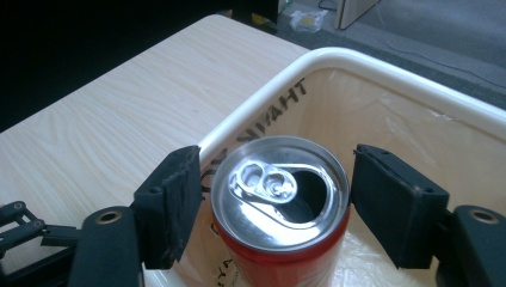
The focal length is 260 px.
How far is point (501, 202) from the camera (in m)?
0.146
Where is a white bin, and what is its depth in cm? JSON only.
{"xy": [343, 101], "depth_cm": 17.7}
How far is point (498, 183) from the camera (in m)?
0.141
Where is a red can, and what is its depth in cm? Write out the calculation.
Pixel: (279, 191)
Edge pixels: (214, 211), (347, 211)
Size in the image = 347 - 214 = 133 px
Real size ≈ 4.2 cm
Depth = focal length * real size / size in the image = 260 * 4.2 / 133 = 8.2 cm
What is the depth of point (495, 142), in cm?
13.0
